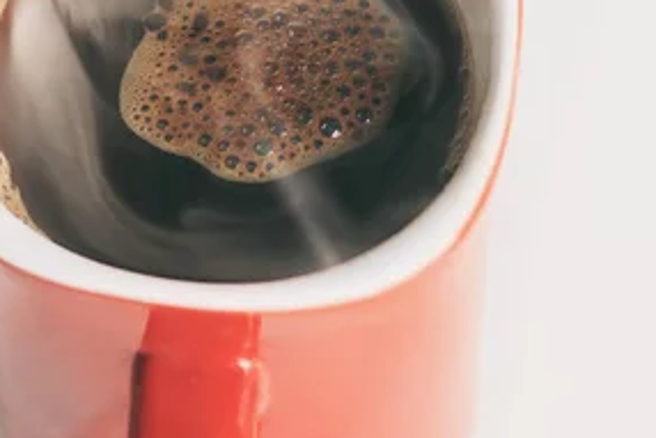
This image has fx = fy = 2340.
How far does the coffee foam at [267, 60] lie from the point of view of this shot?
(1) 18.2 centimeters
(2) 37.0 centimeters
(3) 75.1 centimeters
Answer: (2)
Straight-line distance, the white mug rim at [186, 294] to the coffee in mug at [219, 79]?
(1) 12.2 centimeters
(2) 7.2 centimeters
Answer: (2)
Can you estimate how far the coffee foam at [267, 60] is from the red mug at [205, 363]?
(1) 4.8 centimeters
(2) 13.4 centimeters
(3) 8.0 centimeters
Answer: (3)
